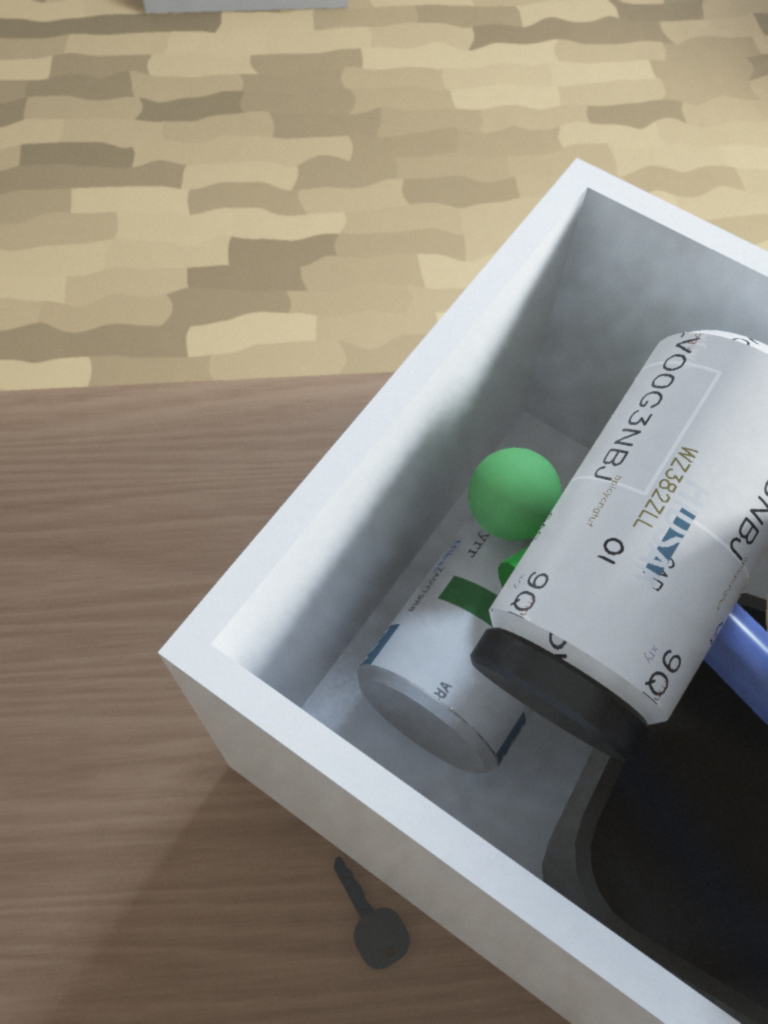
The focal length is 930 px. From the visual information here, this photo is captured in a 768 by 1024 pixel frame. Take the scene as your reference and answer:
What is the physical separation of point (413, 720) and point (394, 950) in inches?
3.88

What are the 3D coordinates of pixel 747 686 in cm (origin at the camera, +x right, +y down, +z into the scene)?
(13.7, 6.6, 35.2)

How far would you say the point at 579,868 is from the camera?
0.350 meters

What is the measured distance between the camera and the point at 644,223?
1.229 feet

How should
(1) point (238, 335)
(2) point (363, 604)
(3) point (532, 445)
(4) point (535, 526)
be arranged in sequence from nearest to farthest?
1. (4) point (535, 526)
2. (2) point (363, 604)
3. (3) point (532, 445)
4. (1) point (238, 335)

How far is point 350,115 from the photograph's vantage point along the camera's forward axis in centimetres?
157.1

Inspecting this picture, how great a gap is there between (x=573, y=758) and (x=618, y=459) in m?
0.175

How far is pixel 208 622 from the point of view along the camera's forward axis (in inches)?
11.48

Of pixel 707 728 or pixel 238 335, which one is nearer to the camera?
pixel 707 728

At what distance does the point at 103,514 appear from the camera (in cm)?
49.6

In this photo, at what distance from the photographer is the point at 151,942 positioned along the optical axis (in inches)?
15.92

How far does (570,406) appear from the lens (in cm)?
49.7

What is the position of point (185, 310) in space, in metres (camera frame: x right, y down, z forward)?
(-0.294, -0.298, 1.381)

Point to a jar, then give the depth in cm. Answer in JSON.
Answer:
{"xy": [642, 548], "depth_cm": 31.0}

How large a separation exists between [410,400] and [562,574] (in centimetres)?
8.0

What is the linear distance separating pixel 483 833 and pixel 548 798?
0.035 metres

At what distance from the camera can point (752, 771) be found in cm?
43.6

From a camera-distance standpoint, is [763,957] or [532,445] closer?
[763,957]
